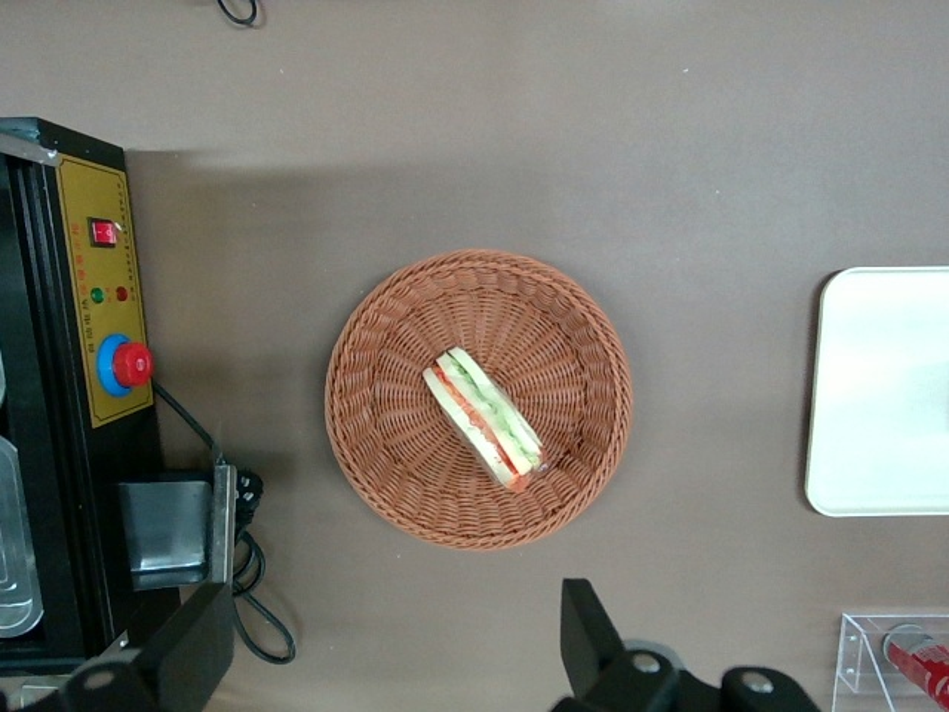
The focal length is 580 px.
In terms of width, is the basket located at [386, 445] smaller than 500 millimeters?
yes
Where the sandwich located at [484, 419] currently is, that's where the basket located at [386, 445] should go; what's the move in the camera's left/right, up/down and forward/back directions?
100 millimeters right / 36 millimeters up / 83 millimeters back
